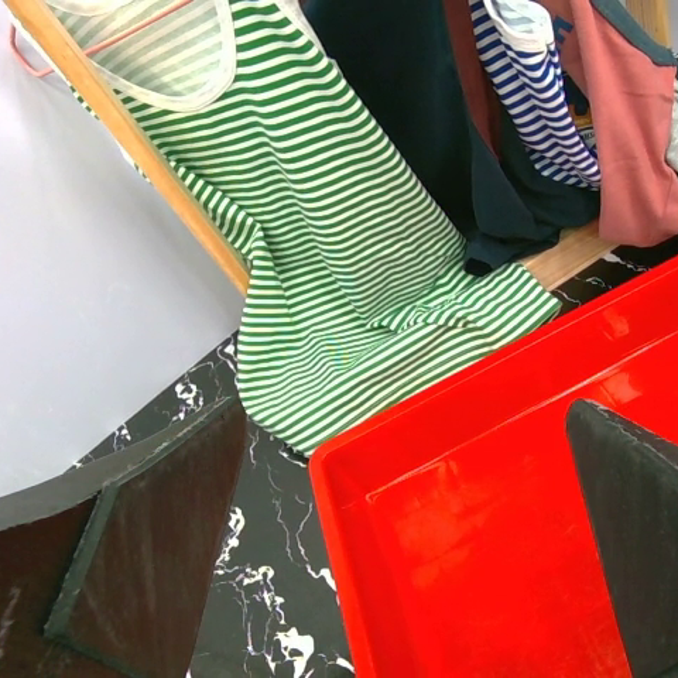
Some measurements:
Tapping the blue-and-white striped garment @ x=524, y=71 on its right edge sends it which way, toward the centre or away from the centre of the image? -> toward the centre
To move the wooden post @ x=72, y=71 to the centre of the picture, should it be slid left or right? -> right
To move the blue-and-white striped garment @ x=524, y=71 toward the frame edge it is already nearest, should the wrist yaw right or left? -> left
